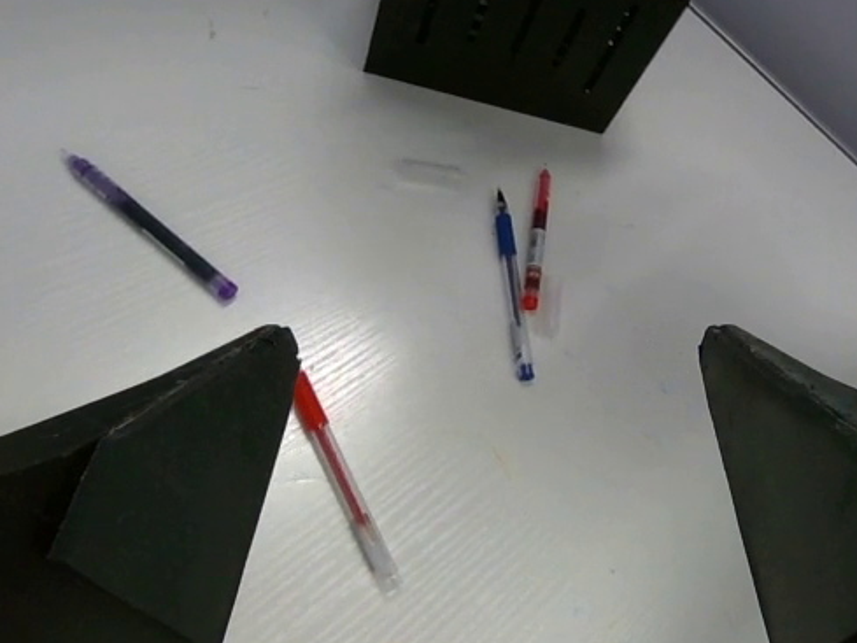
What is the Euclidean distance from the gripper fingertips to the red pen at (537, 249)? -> roughly 11.2 inches
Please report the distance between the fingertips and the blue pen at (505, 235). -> roughly 11.2 inches
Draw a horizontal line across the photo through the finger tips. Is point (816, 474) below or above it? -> below
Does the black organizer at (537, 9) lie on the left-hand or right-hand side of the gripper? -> right
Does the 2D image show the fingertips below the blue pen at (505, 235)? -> yes
